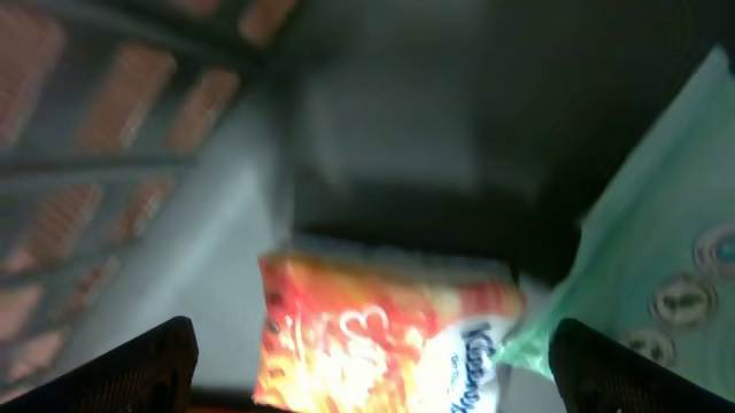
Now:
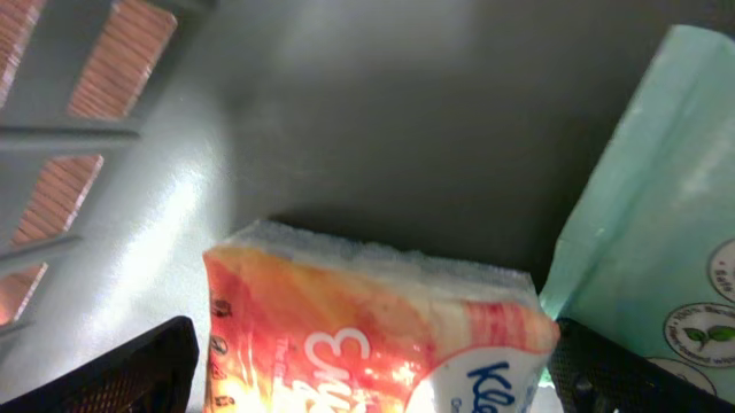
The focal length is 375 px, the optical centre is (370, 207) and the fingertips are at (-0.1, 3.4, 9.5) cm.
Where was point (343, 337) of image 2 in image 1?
[368, 314]
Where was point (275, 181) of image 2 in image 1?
[310, 201]
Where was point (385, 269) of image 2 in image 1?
[395, 263]
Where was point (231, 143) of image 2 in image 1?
[280, 167]
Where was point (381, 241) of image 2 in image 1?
[391, 243]
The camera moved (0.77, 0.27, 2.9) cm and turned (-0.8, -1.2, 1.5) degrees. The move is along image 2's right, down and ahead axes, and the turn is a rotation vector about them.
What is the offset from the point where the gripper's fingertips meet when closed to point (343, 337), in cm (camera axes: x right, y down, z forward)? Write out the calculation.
Match in image 1: (368, 314)
Lens distortion: small
Without the rotation = (368, 314) rotated by (0.8, 1.2, -1.5) degrees = (379, 308)
Shift in x = 379 - 343 = 36 px
Pixels from centre = 379 - 370 = 9 px
Depth = (focal length × move right - pixels from centre × move ahead) / shift = (375 × 0.77 - 9 × 2.9) / 36 = (288.75 - 26.1) / 36 = 262.65 / 36 = 7.3 cm
Right of the camera = (x - centre x) × depth / focal length = (343 - 370) × 7.3 / 375 = -0.5 cm
Down from the camera = (y - centre y) × depth / focal length = (337 - 207) × 7.3 / 375 = 2.5 cm
Offset = (right, down, depth) - fingertips = (-0.5, 2.5, 7.3) - (-0.1, 3.4, 9.5) = (-0.4, -0.9, -2.2) cm
Between the fingers? maybe
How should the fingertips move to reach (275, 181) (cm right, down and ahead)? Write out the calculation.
Match in image 1: (310, 201)
Lens distortion: small
Without the rotation = (310, 201) rotated by (0.8, 1.2, -1.5) degrees = (318, 197)
Shift in x = 318 - 275 = 43 px
Pixels from centre = 318 - 370 = -52 px
Depth = (focal length × move right - pixels from centre × move ahead) / shift = (375 × 0.77 - (-52) × 2.9) / 43 = (288.75 - (-150.8)) / 43 = 439.55 / 43 = 10.2 cm
Right of the camera = (x - centre x) × depth / focal length = (275 - 370) × 10.2 / 375 = -2.6 cm
Down from the camera = (y - centre y) × depth / focal length = (181 - 207) × 10.2 / 375 = -0.7 cm
Offset = (right, down, depth) - fingertips = (-2.6, -0.7, 10.2) - (-0.1, 3.4, 9.5) = (-2.5, -4.1, 0.7) cm
Between the fingers? no
